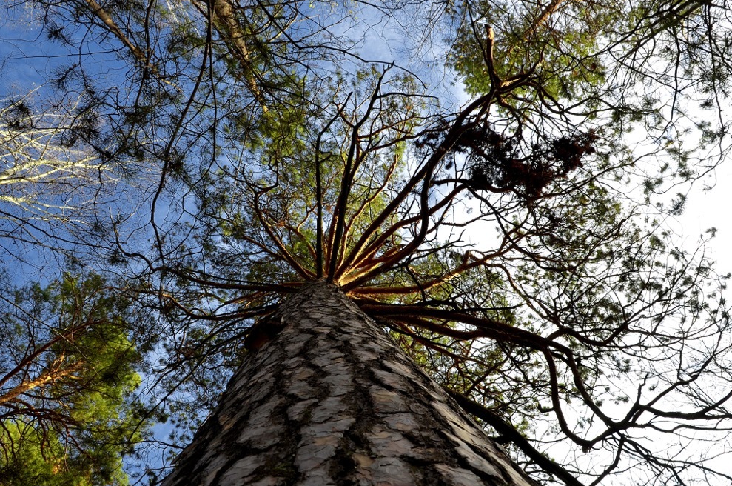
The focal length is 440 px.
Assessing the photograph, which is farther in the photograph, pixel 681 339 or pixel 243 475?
pixel 681 339

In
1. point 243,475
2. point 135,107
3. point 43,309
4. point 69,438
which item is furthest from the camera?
point 43,309

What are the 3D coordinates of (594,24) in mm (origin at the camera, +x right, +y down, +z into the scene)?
(2399, -2282, 4567)

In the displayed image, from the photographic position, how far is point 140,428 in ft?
21.3

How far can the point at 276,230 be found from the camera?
6.31 metres

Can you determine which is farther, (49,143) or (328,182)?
(328,182)

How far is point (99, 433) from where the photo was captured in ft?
22.0

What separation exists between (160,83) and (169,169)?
661 millimetres

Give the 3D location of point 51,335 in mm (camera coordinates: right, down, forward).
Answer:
(-4461, 1329, 6570)

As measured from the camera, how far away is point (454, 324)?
245 inches

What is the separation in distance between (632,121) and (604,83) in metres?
0.49

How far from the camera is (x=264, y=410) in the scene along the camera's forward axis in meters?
1.32

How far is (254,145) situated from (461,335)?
2.82 meters

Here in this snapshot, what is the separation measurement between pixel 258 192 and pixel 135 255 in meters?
1.27

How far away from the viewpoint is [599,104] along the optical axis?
447 centimetres

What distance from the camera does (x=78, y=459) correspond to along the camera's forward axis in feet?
22.4

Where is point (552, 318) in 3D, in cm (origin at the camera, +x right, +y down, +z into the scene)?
(177, 72, 404)

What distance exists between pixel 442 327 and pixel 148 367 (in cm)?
373

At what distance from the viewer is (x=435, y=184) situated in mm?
3400

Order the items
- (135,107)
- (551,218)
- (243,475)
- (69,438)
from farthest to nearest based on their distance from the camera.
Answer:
(69,438) > (551,218) > (135,107) > (243,475)

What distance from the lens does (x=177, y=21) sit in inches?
178

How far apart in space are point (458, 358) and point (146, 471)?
348cm

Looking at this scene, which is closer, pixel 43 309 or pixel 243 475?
pixel 243 475
